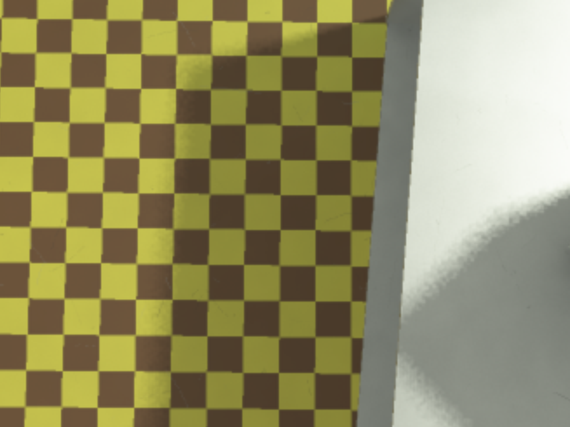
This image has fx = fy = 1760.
How far is point column 255, row 333 from where the picture was taken?
In camera coordinates, point column 255, row 333 has a depth of 84.1 centimeters.
Do you think point column 368, row 316 or point column 410, row 293 is closer to the camera?
Comparing point column 368, row 316 with point column 410, row 293, the nearer to the camera is point column 410, row 293.
Point column 387, row 358 — depth?
Point column 387, row 358 lies at roughly 83.6 centimeters from the camera.
depth of point column 511, row 93
The camera depth at point column 511, row 93 is 64.2 centimeters.
How far away does point column 304, row 86 sit from the point where this was shot?
Seen from the camera, point column 304, row 86 lies at a depth of 85.8 centimeters.
Give me the range from the camera to point column 393, row 166.
The depth of point column 393, row 166 is 84.8 centimeters.
